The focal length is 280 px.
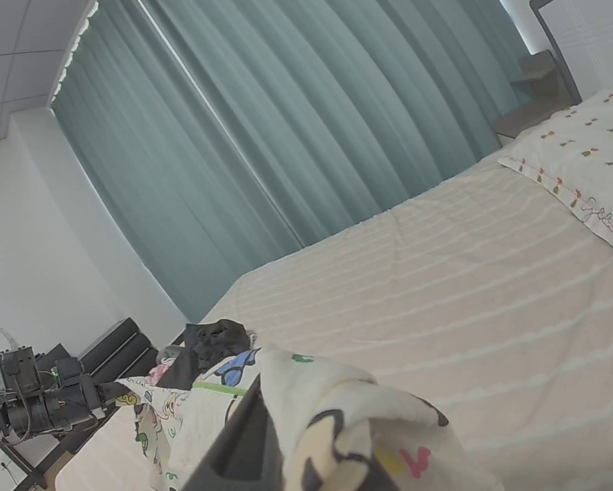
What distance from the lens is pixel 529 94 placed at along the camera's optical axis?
1.070m

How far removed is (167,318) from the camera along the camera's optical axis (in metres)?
2.627

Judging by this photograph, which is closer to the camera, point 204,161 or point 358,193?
point 358,193

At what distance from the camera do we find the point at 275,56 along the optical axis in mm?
1353

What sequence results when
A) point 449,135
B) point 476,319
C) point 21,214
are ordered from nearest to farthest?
point 476,319
point 449,135
point 21,214

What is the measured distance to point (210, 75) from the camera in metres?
1.508

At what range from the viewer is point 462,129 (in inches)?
50.46

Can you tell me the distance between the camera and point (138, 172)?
207.7 cm

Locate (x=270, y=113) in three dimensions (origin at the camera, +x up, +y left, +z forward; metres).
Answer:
(0.761, 0.199, 1.524)

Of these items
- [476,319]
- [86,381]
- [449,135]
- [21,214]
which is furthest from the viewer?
[21,214]

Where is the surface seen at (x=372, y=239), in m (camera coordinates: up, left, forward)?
(0.021, -0.252, 1.075)

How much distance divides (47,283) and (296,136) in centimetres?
256.5

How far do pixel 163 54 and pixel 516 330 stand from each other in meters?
2.214

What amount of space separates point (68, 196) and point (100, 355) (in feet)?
4.951

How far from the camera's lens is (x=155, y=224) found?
7.527ft

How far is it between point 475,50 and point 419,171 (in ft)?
2.248

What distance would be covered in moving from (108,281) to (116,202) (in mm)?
759

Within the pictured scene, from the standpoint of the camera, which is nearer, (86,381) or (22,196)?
(86,381)

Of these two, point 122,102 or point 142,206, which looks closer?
point 122,102

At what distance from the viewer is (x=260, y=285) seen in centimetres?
138.4

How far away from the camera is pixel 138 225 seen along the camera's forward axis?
93.57 inches

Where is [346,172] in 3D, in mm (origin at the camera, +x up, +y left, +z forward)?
(406, -230, 1562)

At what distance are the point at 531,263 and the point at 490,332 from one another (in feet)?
0.561
